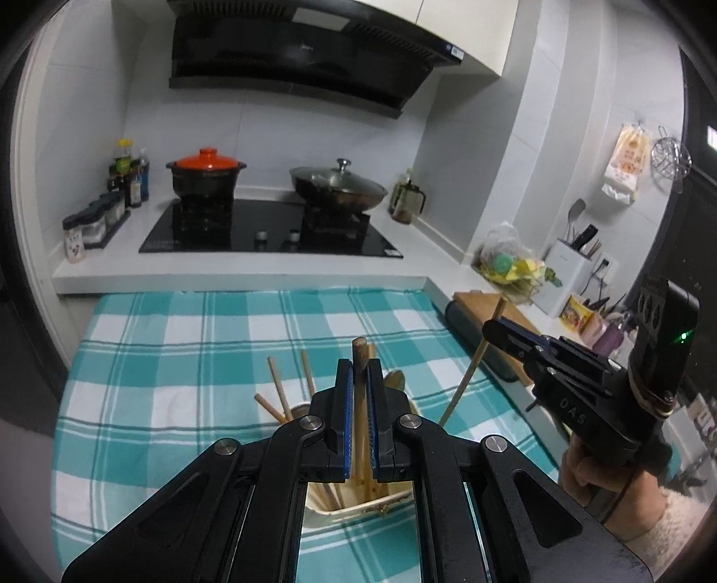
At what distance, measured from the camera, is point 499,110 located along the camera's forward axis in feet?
2.285

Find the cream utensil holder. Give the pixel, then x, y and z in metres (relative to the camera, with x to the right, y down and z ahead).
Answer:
(359, 508), at (0.003, 0.194, 0.200)

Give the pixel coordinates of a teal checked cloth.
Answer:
(179, 358)

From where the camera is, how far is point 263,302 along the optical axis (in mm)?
585

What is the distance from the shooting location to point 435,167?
3.405ft

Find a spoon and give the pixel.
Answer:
(395, 380)

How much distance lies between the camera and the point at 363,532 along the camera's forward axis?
10.35 inches

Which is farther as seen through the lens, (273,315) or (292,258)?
(292,258)

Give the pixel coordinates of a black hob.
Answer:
(269, 229)

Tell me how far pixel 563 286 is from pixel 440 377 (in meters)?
0.602

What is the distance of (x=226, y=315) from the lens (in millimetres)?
523

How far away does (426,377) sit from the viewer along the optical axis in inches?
20.84

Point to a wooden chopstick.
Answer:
(359,417)

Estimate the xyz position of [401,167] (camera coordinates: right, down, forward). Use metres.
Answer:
(0.206, -0.592, 1.158)

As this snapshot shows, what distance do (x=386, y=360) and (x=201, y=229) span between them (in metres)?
0.595

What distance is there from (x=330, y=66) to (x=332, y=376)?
92.2 centimetres

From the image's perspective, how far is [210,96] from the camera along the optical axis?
0.700 meters

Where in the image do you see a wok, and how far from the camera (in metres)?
(339, 188), 0.720 metres

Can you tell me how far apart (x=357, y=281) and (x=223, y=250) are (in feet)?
1.137

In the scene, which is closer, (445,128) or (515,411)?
(515,411)

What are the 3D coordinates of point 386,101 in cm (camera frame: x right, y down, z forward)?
(11.8, -74.5, 86.1)

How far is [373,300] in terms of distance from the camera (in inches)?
27.94

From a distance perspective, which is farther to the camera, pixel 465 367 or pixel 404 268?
pixel 404 268
